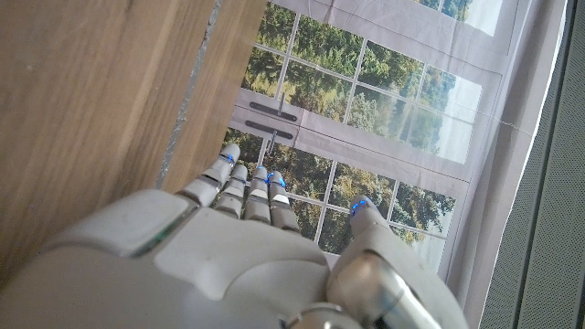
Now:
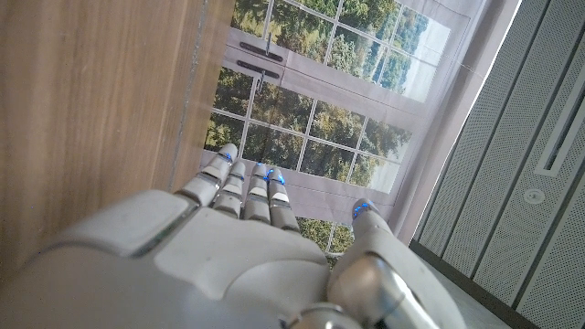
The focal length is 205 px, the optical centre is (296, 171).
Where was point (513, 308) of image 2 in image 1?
out of view
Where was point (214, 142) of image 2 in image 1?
hidden
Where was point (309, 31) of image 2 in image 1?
[326, 90]
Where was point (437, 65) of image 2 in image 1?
[473, 122]
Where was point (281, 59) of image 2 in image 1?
[295, 119]
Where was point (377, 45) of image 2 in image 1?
[403, 103]
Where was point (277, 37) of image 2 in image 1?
[291, 96]
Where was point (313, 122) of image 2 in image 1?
[333, 187]
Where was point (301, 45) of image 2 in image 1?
[317, 104]
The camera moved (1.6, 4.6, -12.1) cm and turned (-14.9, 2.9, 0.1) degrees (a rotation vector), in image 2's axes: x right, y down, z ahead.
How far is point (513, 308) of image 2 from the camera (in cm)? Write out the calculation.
In image 1: out of view, so can't triangulate
Estimated depth ≈ 101.0 cm
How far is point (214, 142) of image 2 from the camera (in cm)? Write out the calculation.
In image 1: hidden, so can't triangulate
Estimated depth ≈ 62.8 cm
